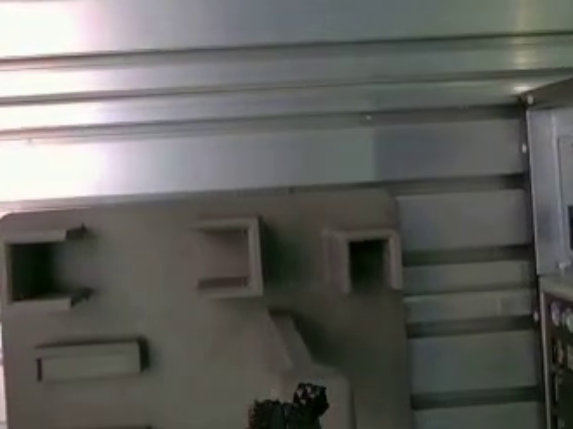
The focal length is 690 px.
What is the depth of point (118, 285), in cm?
37.1
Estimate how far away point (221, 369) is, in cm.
37.0
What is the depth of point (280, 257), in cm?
37.4
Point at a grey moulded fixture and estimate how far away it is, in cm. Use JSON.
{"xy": [193, 311], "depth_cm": 37.1}
